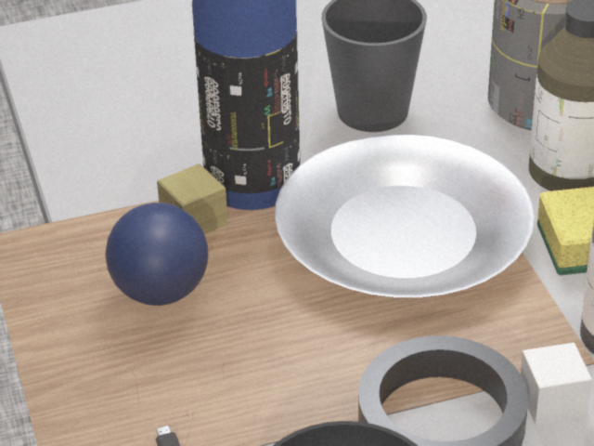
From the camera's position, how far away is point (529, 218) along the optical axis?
1.077 m

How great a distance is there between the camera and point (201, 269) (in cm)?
102.7

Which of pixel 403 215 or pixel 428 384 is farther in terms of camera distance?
pixel 403 215

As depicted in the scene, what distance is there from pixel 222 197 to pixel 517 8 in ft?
0.817

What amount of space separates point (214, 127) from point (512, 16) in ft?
0.754

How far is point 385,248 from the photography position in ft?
3.552

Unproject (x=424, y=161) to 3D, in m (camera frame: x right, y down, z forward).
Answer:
(0.091, -0.044, 1.143)

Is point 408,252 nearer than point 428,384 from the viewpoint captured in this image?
No

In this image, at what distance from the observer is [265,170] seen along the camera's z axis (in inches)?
43.46

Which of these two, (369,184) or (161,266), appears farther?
(369,184)

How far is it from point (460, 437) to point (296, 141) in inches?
10.35

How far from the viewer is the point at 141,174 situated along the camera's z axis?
3.808 ft

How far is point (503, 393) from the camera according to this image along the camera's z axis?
95.8 cm

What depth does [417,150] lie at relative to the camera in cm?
114.7

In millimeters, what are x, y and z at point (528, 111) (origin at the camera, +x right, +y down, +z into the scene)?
(170, -82, 1175)

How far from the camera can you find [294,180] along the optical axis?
1.116 m

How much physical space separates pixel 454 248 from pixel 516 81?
15.6 cm

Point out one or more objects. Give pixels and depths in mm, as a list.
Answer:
- ball [156, 254]: 1004 mm
